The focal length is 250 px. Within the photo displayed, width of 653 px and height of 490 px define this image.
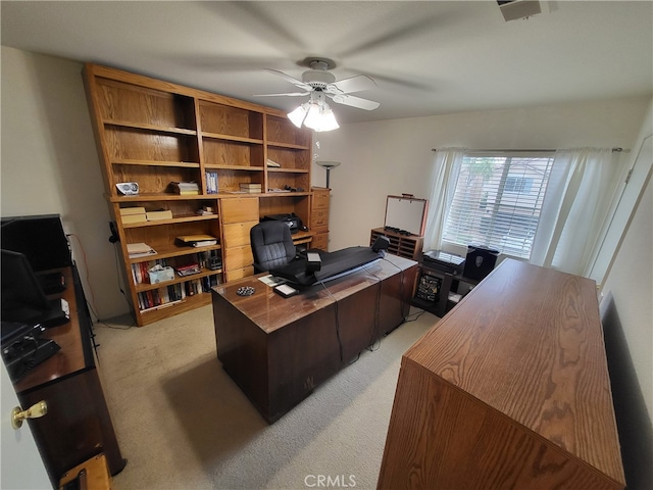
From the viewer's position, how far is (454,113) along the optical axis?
2.85m

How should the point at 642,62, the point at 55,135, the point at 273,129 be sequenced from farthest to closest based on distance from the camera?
the point at 273,129 > the point at 55,135 > the point at 642,62

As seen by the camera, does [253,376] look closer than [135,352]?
Yes

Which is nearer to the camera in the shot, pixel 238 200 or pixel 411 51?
pixel 411 51

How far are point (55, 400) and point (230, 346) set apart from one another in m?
0.87

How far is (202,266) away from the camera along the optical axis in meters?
2.90

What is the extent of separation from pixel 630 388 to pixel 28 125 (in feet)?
12.2

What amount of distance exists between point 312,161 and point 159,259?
2330 mm

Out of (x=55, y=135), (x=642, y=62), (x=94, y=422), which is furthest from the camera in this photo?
(x=55, y=135)

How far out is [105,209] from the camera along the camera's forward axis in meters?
2.36

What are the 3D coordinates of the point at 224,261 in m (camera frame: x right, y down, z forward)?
(-1.18, 0.20, 2.89)

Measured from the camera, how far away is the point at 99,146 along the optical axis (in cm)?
211

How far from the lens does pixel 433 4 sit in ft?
3.46

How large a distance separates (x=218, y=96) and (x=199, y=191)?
0.97 meters

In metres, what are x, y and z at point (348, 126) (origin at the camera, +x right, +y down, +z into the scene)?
(0.34, -1.83, 3.85)

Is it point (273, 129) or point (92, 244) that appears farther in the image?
point (273, 129)

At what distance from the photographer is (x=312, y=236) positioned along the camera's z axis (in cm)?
389

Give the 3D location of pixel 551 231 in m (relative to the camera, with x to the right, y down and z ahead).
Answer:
(2.20, -0.13, 2.44)

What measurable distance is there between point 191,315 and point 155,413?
1.16 meters

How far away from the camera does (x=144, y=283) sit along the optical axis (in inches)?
97.3

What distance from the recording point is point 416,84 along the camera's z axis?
1.99 metres

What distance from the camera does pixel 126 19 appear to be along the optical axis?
4.20 ft

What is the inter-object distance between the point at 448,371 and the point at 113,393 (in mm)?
2225
